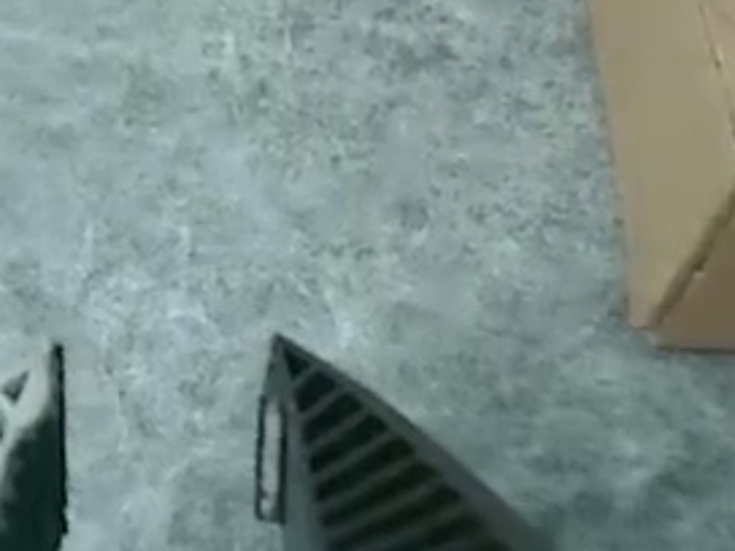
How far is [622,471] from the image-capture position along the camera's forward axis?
0.200 meters

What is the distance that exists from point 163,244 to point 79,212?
17 mm

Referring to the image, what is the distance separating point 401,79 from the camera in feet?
0.759

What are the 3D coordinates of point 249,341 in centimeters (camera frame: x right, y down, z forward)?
(-2.0, 1.1, 20.4)

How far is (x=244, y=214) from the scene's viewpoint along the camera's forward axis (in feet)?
0.707

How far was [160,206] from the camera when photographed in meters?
0.215

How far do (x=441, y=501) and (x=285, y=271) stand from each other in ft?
0.293

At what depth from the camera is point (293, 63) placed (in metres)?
0.229

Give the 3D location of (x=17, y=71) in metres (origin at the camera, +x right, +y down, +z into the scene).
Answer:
(-0.067, -0.039, 0.225)

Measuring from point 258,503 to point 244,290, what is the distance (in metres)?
0.042

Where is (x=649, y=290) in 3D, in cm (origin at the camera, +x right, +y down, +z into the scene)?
(4.6, 0.2, 20.9)

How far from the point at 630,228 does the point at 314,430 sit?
3.73 inches

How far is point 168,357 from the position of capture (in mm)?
201

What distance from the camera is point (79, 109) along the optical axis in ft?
0.730

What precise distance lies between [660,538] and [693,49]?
0.076 metres

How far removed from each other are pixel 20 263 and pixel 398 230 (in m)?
0.067

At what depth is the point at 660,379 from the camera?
0.208 metres

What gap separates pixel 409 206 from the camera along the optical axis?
0.218m
